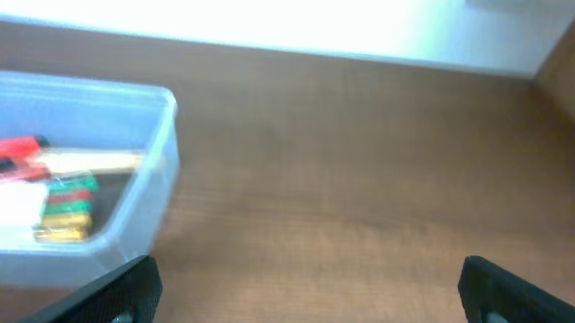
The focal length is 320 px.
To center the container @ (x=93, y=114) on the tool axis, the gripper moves 24.1 centimetres to the left and 3.0 centimetres down.
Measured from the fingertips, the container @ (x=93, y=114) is 35.8 centimetres away.
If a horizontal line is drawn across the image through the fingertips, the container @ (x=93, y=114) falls above it.
